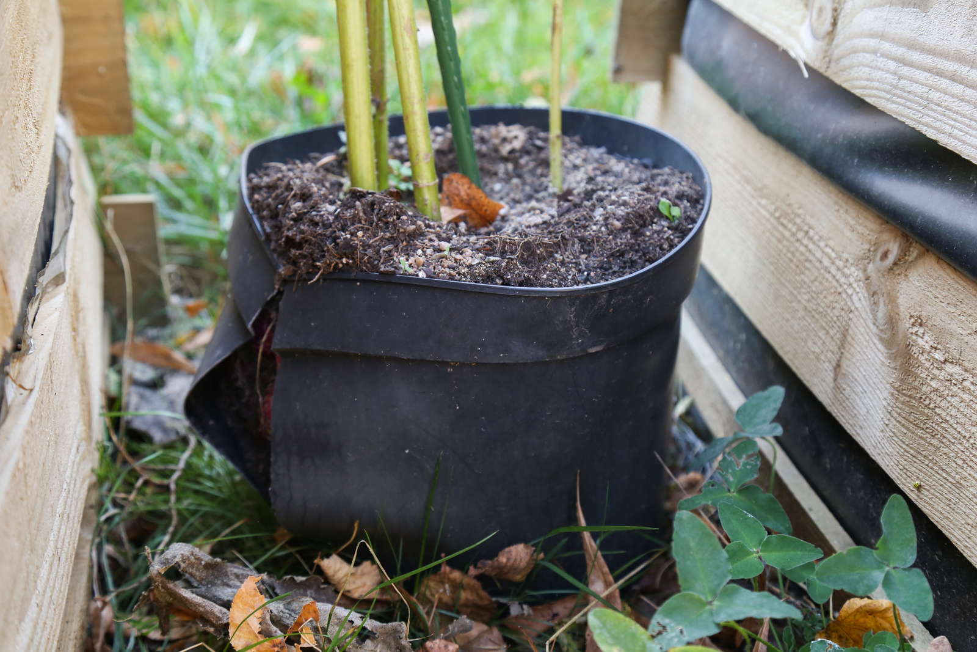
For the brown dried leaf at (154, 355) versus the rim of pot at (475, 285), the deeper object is the brown dried leaf.
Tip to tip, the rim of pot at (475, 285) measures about 236 mm.
